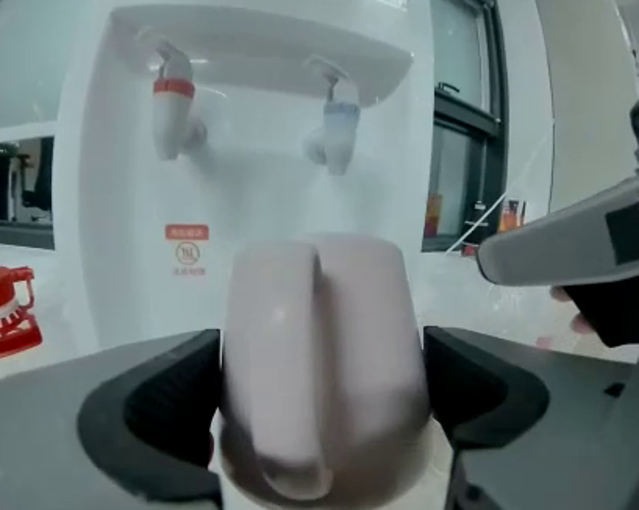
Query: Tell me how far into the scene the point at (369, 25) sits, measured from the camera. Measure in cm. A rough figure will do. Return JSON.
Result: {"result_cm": 13}
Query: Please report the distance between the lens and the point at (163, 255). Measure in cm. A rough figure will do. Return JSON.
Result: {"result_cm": 16}
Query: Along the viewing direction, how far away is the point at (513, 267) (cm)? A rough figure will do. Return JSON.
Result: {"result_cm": 10}
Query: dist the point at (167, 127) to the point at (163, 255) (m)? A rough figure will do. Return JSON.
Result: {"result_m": 0.10}
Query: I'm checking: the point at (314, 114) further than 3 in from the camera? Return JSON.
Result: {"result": true}
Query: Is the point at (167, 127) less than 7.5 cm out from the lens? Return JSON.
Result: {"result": false}
